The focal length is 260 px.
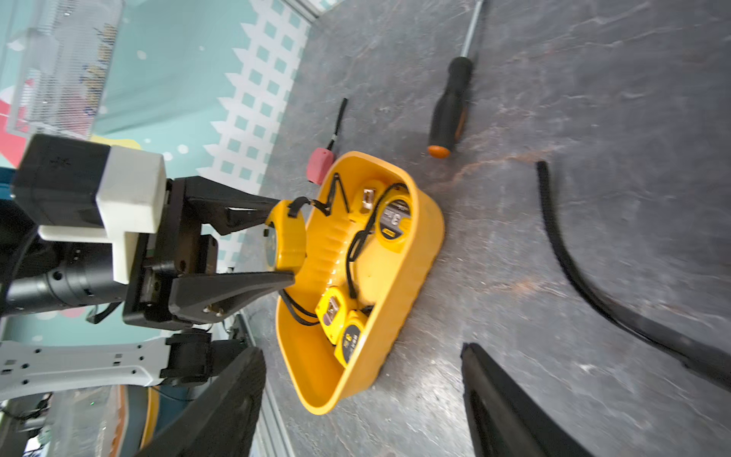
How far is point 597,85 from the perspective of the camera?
189 mm

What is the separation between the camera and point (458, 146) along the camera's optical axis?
26.7 cm

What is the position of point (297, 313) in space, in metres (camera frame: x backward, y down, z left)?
(-0.344, 0.116, 0.085)

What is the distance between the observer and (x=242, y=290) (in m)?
0.188

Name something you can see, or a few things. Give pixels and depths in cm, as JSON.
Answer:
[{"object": "black-and-orange screwdriver", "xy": [448, 106], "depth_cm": 25.3}, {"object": "strap", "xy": [337, 128], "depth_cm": 45.7}]

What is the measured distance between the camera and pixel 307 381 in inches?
11.19

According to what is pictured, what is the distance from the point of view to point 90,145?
118 mm

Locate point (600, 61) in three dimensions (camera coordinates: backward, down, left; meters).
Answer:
(-0.191, -0.112, -0.181)

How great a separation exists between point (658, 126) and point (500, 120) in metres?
0.102

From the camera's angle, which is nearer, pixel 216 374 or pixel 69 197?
pixel 69 197

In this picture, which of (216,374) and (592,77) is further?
(216,374)

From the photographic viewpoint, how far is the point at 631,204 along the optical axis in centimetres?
16.3

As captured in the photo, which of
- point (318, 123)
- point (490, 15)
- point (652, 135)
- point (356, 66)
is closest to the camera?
point (652, 135)

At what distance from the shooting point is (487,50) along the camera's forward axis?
26.6cm

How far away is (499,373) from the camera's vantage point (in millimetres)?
77

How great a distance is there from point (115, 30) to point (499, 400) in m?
0.675

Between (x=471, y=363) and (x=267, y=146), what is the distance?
0.770 metres

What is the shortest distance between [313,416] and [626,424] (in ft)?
1.068
